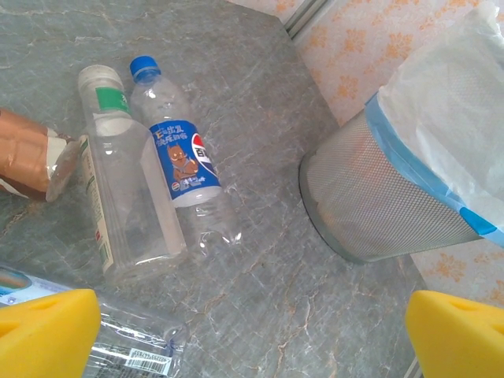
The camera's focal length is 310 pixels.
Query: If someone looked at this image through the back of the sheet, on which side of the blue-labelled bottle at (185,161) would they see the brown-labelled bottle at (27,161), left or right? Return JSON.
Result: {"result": "right"}
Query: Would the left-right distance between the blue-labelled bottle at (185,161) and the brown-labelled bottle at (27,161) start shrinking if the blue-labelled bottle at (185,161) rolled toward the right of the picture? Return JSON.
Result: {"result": "no"}
